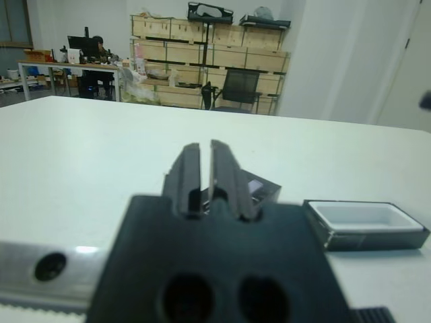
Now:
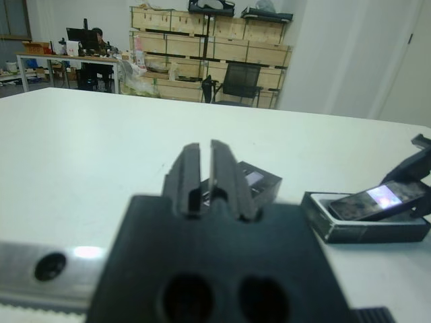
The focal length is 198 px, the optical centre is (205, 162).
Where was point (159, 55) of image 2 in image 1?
[159, 62]
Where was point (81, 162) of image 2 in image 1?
[82, 170]
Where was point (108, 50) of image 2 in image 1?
[109, 57]
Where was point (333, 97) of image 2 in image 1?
[332, 102]
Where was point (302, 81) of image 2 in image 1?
[301, 86]
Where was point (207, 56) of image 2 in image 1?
[207, 62]
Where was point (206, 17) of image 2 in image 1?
[205, 25]
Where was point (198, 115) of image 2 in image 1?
[198, 122]
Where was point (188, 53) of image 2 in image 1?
[187, 60]
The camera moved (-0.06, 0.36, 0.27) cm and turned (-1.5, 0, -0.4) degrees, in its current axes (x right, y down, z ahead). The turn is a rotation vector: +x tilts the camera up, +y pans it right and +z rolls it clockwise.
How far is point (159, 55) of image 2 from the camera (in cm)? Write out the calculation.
In image 1: (159, 62)
Lens distortion: small
With the camera's turn undone = (159, 62) rotated by (1.5, 0, 0.4) degrees = (159, 55)
Parallax in x = 159 - 159 = 0 px, too small to triangulate
Estimated depth ≈ 312.9 cm
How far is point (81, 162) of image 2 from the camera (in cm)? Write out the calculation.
In image 1: (82, 170)
Lens distortion: small
With the camera's turn undone = (82, 170) rotated by (1.5, 0, 0.4) degrees = (82, 164)
Parallax in y = 164 - 162 = 2 px, too small to triangulate
Estimated depth ≈ 27.5 cm
